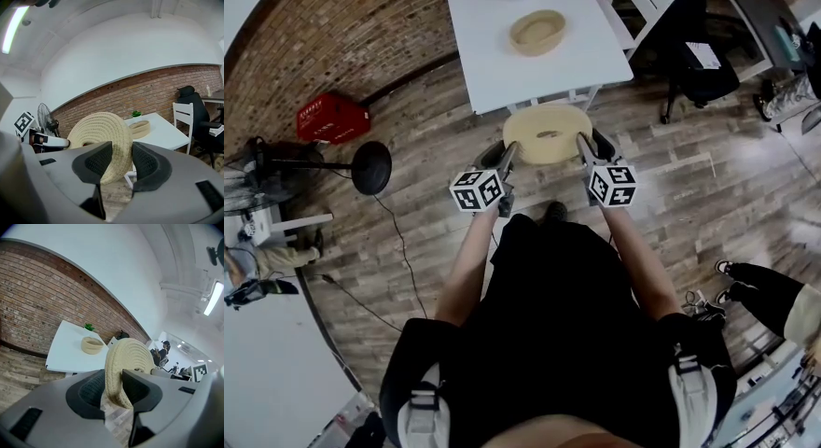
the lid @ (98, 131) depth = 13.9 cm
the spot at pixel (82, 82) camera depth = 115.7 cm
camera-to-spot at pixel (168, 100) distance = 86.0 cm
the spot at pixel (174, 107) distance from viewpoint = 70.7 cm
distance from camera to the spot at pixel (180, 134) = 28.1 cm
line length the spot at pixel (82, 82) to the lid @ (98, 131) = 128.4 cm
